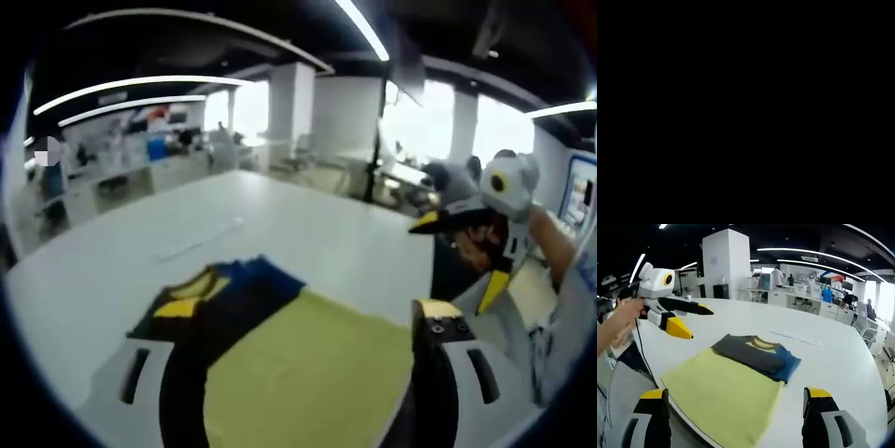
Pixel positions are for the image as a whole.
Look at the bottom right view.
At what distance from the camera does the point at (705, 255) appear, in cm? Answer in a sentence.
The point at (705, 255) appears at a camera distance of 273.4 cm.
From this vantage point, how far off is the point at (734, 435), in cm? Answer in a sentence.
In this image, the depth of the point at (734, 435) is roughly 18.8 cm.
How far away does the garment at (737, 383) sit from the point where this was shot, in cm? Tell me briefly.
The garment at (737, 383) sits 33.0 cm from the camera.
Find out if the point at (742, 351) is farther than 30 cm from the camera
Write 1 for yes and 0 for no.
1
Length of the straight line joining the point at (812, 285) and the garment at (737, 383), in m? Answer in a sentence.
The Euclidean distance from the point at (812, 285) to the garment at (737, 383) measures 2.472 m.
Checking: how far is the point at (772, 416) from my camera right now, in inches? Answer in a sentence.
In this image, the depth of the point at (772, 416) is roughly 9.2 in.
